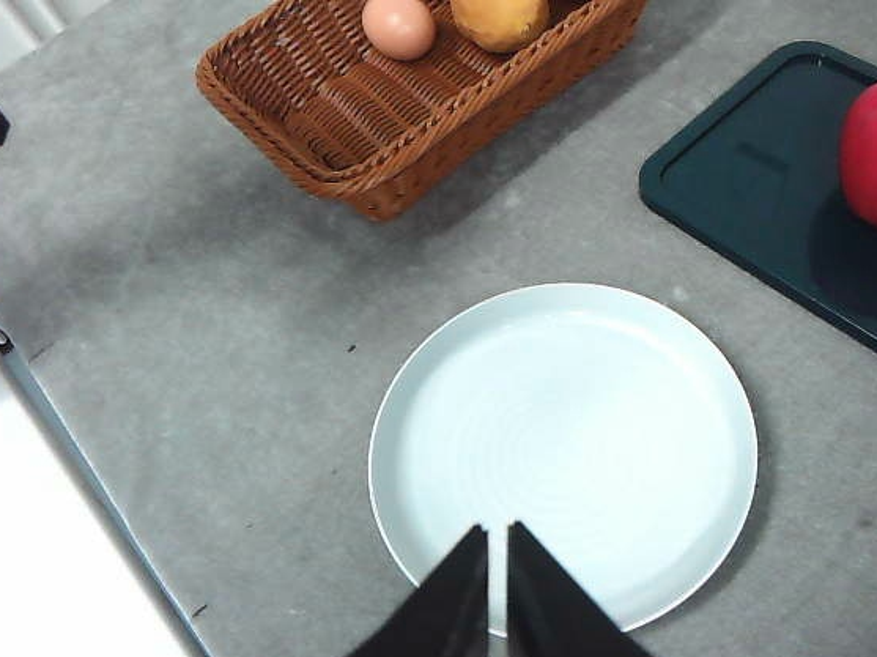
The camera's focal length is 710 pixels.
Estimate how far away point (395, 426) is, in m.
0.369
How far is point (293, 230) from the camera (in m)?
0.469
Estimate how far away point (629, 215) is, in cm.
42.4
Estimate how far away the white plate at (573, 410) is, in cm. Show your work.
Actual size ≈ 18.5 cm
Edges: (370, 462), (756, 452)
Apparent size = √((756 − 370)² + (462 − 452)²) = 386 px
Depth = focal length × actual size / apparent size = 710 × 18.5 / 386 = 34.0 cm
